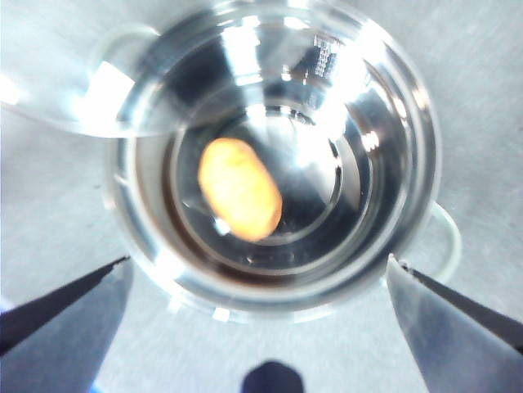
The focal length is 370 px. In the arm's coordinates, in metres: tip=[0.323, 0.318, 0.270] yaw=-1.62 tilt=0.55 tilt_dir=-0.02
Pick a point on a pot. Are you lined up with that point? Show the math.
Pot: at (409, 196)
Where the gripper would land: (268, 263)
Gap right in the image ≈ 0.101 m
Gap up in the image ≈ 0.050 m
Image right, in the arm's axes = (cos(yaw), sin(yaw)) = (cos(-1.62), sin(-1.62)) = (-0.049, -0.999)
Image up, in the arm's axes = (-sin(yaw), cos(yaw)) = (0.999, -0.049)
Move = gap right · image right + gap up · image up = 0.101 · (-0.049, -0.999) + 0.050 · (0.999, -0.049) = (0.045, -0.103) m
Goal = tip + move = (0.323, 0.318) + (0.045, -0.103) = (0.368, 0.215) m
Length of the move = √(0.045² + (-0.103)²) = 0.112 m
Lined up (within 0.02 m)? 0.112 ≥ 0.02, so no
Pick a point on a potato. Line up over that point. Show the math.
Potato: at (239, 200)
Where the gripper would land: (268, 263)
Gap right in the image ≈ -0.022 m
Gap up in the image ≈ 0.048 m
Image right, in the arm's axes = (cos(yaw), sin(yaw)) = (cos(-1.62), sin(-1.62)) = (-0.049, -0.999)
Image up, in the arm's axes = (-sin(yaw), cos(yaw)) = (0.999, -0.049)
Move = gap right · image right + gap up · image up = -0.022 · (-0.049, -0.999) + 0.048 · (0.999, -0.049) = (0.049, 0.020) m
Goal = tip + move = (0.323, 0.318) + (0.049, 0.020) = (0.372, 0.338) m
Length of the move = √(0.049² + 0.020²) = 0.053 m
Lined up before moving (within 0.02 m)? 0.053 ≥ 0.02, so no
